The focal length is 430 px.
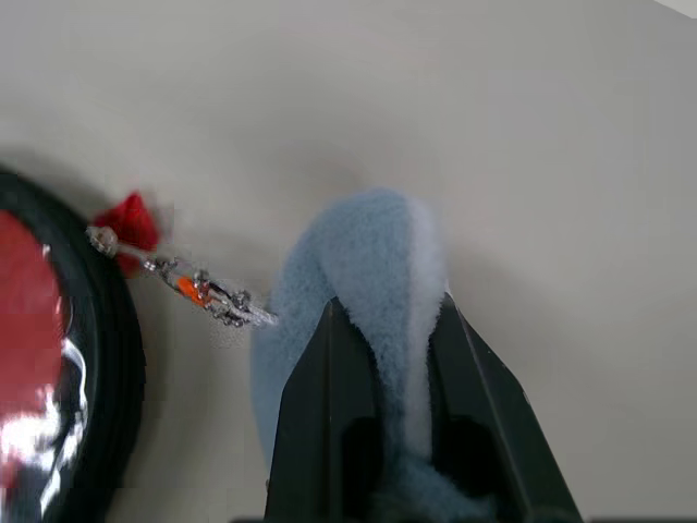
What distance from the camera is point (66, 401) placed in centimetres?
14.2

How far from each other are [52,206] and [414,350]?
6.26 inches

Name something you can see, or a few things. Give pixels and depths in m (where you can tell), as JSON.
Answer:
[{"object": "small chain", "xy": [180, 286]}, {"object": "fluffy blue-grey pom-pom", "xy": [354, 272], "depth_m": 0.077}]

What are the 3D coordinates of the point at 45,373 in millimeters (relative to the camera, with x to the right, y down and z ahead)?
(-103, 39, 147)

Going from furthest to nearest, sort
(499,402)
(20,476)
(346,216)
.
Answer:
(20,476) → (346,216) → (499,402)

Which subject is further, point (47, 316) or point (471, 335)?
point (47, 316)

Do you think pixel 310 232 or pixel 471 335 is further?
pixel 310 232

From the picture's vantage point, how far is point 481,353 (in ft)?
0.221

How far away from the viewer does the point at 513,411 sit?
61 millimetres

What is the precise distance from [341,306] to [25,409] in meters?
0.135

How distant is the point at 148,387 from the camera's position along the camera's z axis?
6.15 inches

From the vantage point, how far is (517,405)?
6.2 cm

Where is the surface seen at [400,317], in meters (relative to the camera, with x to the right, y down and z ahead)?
(0.009, 0.009, 0.070)

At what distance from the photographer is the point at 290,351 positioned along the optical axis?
0.345 feet

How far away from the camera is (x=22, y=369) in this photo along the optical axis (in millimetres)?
148

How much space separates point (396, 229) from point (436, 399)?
0.031m

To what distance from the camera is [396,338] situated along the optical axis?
0.068 m

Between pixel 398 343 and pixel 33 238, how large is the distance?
15.4cm
